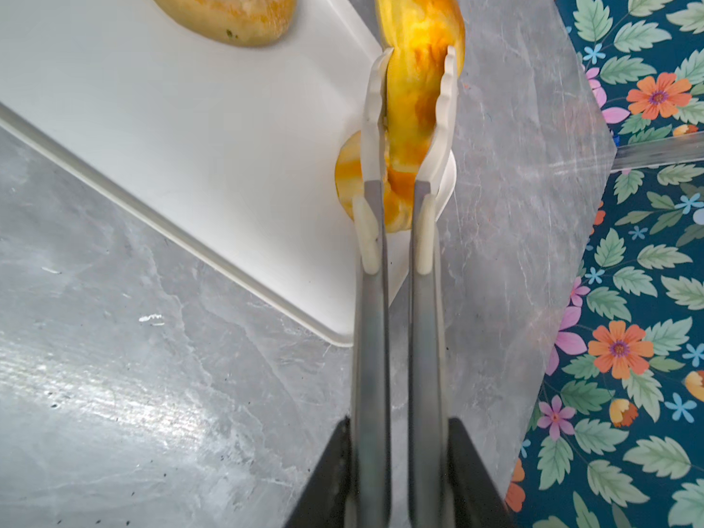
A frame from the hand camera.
The distance from the camera to the tray at 117,124 is 8.4 in.
Seen from the camera, pixel 561,207 lies at a depth of 18.2 in.
Seen from the camera, of pixel 33,343 and pixel 598,239 the further one is pixel 598,239.
Checking pixel 285,491 against pixel 609,331, the one with less depth is pixel 285,491.
The distance from the camera to pixel 228,340 is 10.0 in.
The distance from the camera to pixel 33,379 comes out to 8.3 in.
Straight-line distance, the tray at 117,124 to pixel 285,491: 11.0 in.
